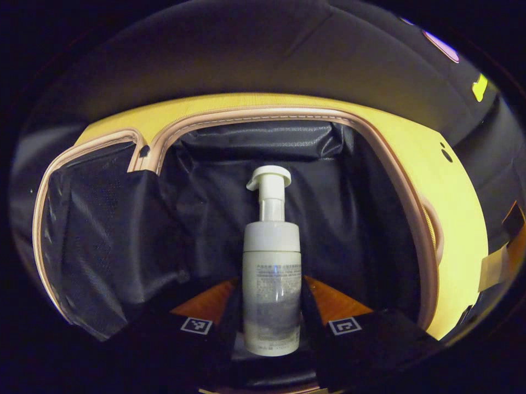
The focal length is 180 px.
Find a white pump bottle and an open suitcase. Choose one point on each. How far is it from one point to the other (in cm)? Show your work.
White pump bottle: at (272, 257), depth ≈ 11.3 cm
Open suitcase: at (404, 180), depth ≈ 12.8 cm
Offset in the image plane ≈ 13.4 cm
Depth offset = 12.8 − 11.3 = 1.5 cm
Straight-line distance = √(offset in the image plane² + depth offset²) = √(13.4² + 1.5²) = 13.5 cm
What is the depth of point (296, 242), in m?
0.126
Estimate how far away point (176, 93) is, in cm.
23.2
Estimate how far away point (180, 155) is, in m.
0.165
